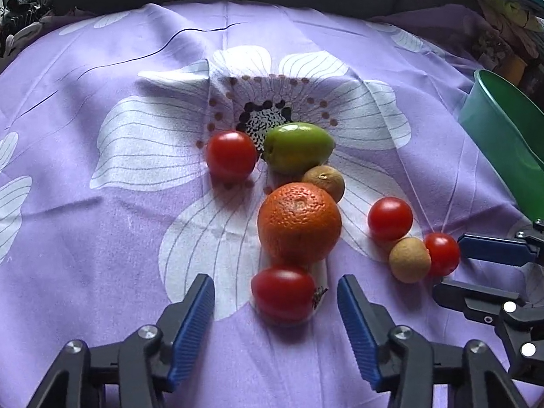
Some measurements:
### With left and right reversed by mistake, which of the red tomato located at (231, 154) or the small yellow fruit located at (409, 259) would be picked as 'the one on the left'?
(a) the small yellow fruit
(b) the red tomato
a

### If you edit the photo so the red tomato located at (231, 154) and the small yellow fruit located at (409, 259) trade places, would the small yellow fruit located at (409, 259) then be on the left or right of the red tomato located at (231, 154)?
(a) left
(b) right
a

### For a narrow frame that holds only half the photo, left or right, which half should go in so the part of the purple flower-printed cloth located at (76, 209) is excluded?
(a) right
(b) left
a

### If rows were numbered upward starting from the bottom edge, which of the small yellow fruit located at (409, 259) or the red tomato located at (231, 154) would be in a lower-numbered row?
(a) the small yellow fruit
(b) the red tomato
a

